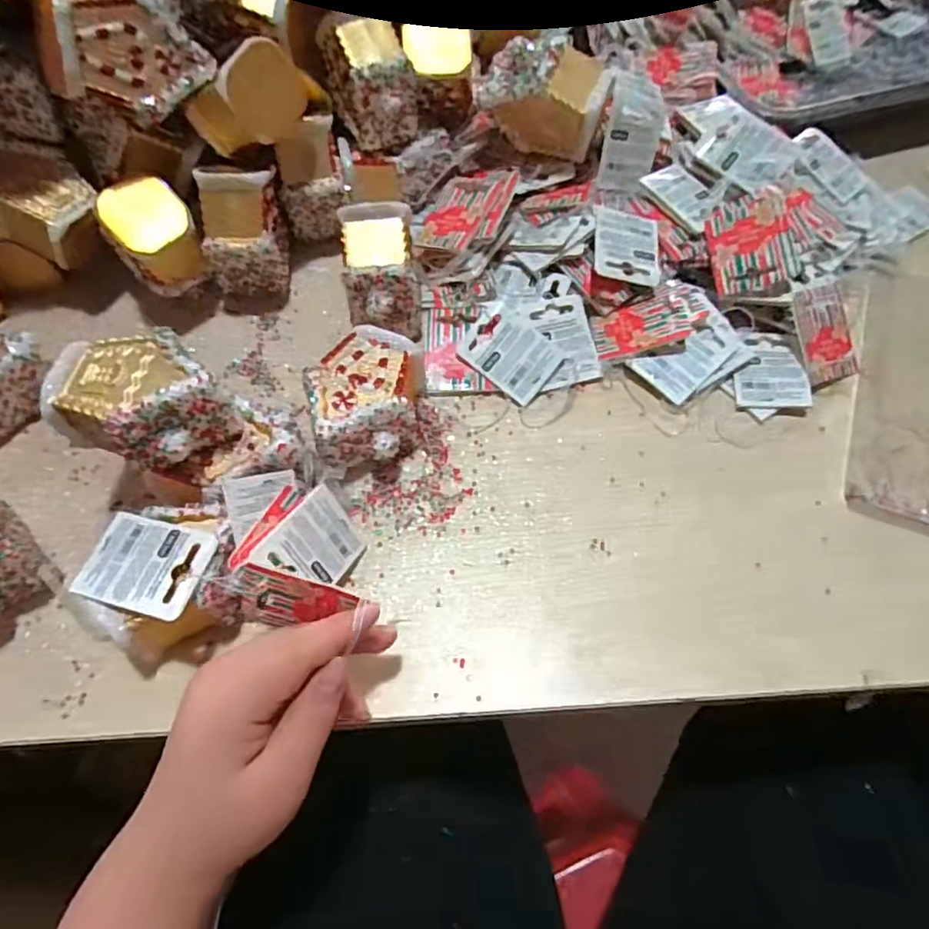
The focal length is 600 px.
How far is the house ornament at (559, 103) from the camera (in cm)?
41.3
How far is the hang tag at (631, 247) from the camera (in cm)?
40.1
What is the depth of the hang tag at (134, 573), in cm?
28.8
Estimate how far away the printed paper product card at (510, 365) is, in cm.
39.2
